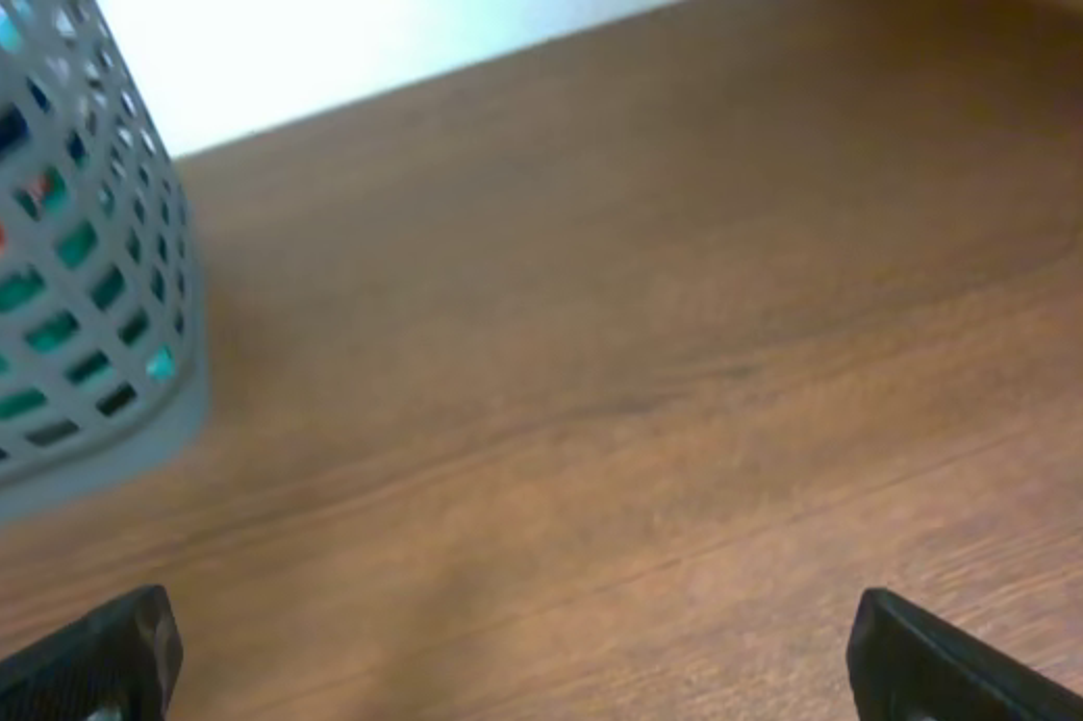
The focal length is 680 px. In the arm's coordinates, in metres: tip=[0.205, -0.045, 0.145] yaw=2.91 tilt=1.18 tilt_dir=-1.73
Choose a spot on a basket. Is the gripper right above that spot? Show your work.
Basket: pixel (11, 274)
Where the gripper would land: below the picture
Offset right in the picture ≈ -0.197 m
Offset up in the picture ≈ 0.157 m
Picture right, in the arm's axes = (cos(yaw), sin(yaw)) = (cos(2.91), sin(2.91)) = (-0.973, 0.230)
Picture up, in the arm's axes = (-sin(yaw), cos(yaw)) = (-0.230, -0.973)
Move = offset right * picture right + offset up * picture up = -0.197 * (-0.973, 0.230) + 0.157 * (-0.230, -0.973) = (0.156, -0.198) m
Goal = tip + move = (0.205, -0.045) + (0.156, -0.198) = (0.361, -0.243) m
Length of the move = sqrt(0.156^2 + (-0.198)^2) = 0.252 m
Lined up (within 0.02 m)? 0.252 >= 0.02, so no
